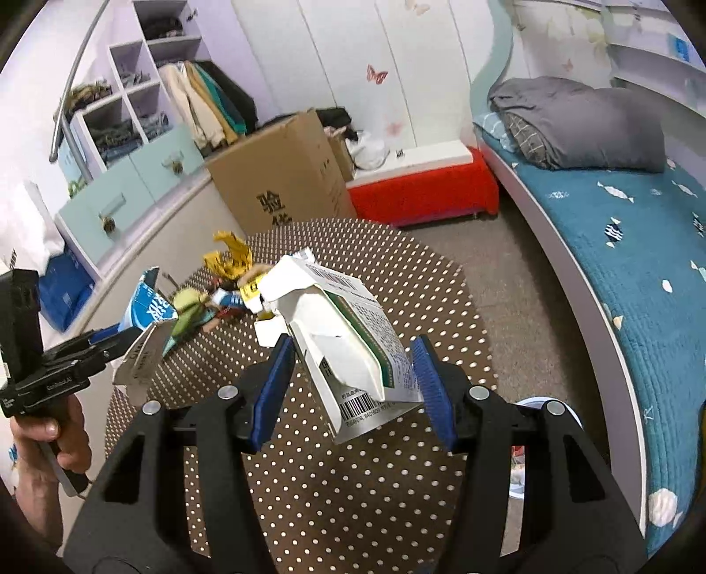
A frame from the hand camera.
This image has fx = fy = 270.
Between the point at x=391, y=379 and the point at x=174, y=231, which is at greater depth? Reply in plain English.
Answer: Probably the point at x=174, y=231.
Depth estimate for the point at x=292, y=287, please. I need it in cm. Round it. Reply in plain English.
Answer: Around 11cm.
Please tell me the depth of the point at x=171, y=188 as seen from the camera. I need it in cm. Round it. Reply in plain English.
Answer: I'd estimate 91cm.
Give me the range from the camera to the point at x=139, y=223. I need it in cm. Round it. Reply in plain English.
Answer: 77cm from the camera.
Which would the camera see as farther away: the point at x=322, y=110 or the point at x=206, y=128? Reply in plain English.
Answer: The more distant is the point at x=322, y=110.
So how far is the point at x=139, y=223 from the point at x=292, y=287? I need it in cm. Round it. Reply in plain English.
Answer: About 104cm apart.
